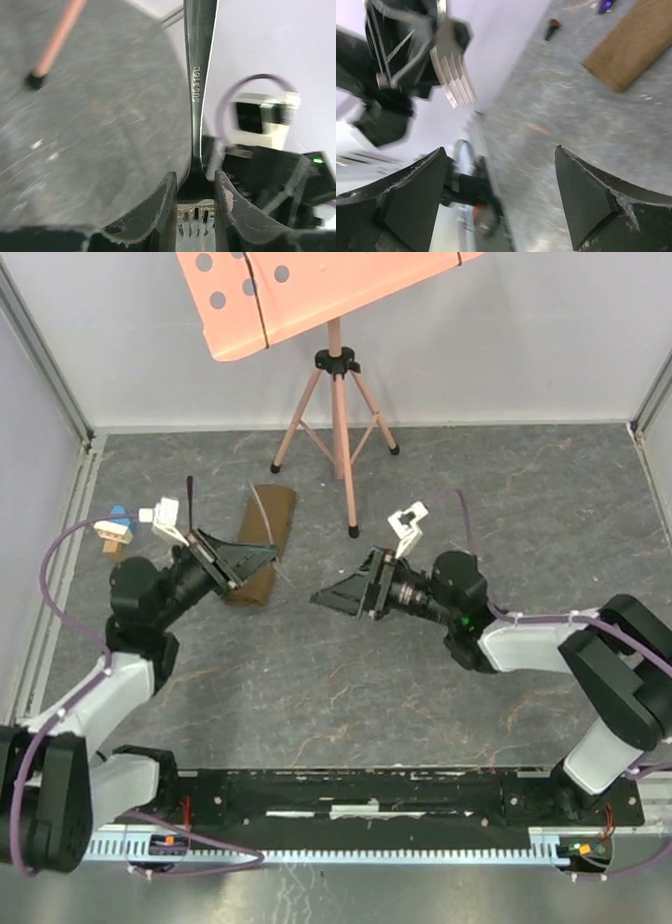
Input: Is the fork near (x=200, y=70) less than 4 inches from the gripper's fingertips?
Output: Yep.
